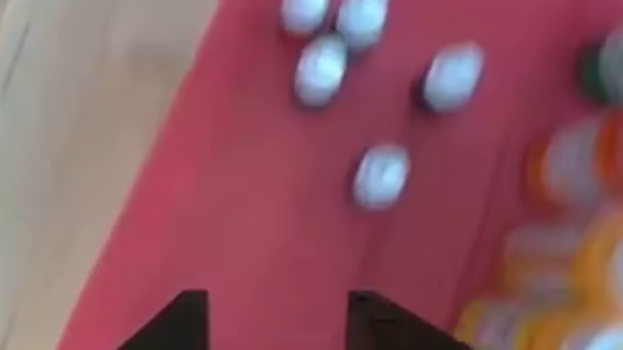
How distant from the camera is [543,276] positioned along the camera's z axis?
0.837ft

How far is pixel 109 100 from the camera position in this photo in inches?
11.38

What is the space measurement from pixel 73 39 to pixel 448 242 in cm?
18.3

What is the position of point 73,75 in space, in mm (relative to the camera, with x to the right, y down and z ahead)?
(-103, -43, 288)

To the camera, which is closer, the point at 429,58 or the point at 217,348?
the point at 217,348

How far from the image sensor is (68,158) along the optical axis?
285 millimetres

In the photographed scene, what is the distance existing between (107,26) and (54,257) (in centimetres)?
10.2

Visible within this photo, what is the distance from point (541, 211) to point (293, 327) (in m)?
0.113

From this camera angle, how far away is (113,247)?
0.283m

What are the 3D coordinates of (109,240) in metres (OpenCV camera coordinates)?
(-0.086, 0.028, 0.283)

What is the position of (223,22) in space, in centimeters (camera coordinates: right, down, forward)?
(-3.9, -6.5, 29.8)

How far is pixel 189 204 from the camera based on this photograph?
28.8cm

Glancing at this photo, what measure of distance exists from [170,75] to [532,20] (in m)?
0.158

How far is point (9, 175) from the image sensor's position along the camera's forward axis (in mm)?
281

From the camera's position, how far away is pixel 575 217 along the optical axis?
260 mm

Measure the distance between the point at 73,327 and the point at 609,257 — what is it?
0.202 meters

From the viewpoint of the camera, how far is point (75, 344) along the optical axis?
27.6cm

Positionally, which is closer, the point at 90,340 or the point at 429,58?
the point at 90,340

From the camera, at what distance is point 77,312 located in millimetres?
278

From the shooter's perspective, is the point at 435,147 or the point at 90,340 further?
the point at 435,147

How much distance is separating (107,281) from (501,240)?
16.8 centimetres
